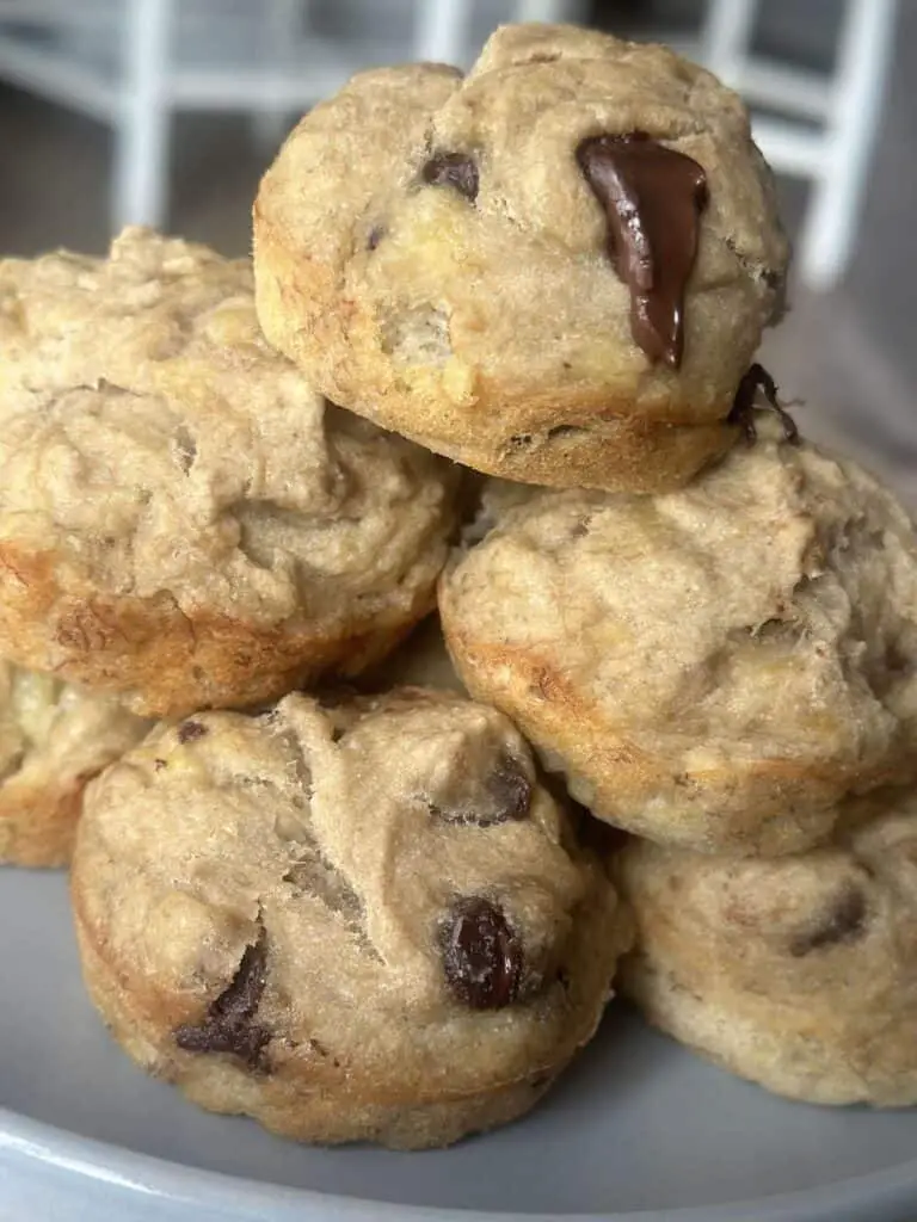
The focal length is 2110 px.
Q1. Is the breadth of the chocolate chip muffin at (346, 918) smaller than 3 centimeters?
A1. no

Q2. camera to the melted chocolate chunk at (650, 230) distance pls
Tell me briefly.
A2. Depth: 22.7 centimeters.

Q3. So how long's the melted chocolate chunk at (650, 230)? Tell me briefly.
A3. It's about 2.6 centimeters long.

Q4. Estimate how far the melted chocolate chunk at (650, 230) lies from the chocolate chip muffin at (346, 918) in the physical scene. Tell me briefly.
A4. ~8.2 centimeters

